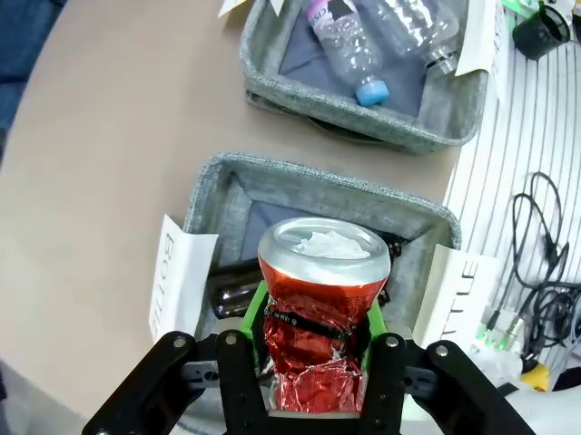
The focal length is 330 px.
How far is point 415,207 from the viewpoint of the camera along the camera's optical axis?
0.250 metres

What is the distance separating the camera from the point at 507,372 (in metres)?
0.395

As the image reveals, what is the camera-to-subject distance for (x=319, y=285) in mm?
111

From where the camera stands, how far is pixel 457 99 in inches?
11.43

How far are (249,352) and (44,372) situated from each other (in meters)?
0.489

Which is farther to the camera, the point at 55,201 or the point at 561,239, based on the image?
the point at 561,239

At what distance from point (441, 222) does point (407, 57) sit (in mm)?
190

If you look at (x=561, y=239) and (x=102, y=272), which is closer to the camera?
(x=102, y=272)

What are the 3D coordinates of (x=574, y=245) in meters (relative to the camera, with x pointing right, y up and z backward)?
(0.563, -0.045, -0.478)

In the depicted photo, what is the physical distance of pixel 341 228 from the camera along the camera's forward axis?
13.0 cm

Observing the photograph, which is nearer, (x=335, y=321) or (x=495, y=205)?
(x=335, y=321)

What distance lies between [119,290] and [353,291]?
34.3cm

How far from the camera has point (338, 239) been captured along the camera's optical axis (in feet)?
0.414

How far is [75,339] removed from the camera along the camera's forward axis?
363 mm

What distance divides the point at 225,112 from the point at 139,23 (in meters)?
0.189

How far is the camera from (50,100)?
35.1 cm

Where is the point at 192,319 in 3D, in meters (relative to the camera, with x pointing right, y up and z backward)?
(-0.095, -0.094, -0.299)

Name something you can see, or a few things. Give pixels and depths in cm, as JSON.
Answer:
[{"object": "brown bottles", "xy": [238, 292], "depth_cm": 30.1}, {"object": "dented red can", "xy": [320, 317], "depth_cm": 11.5}]
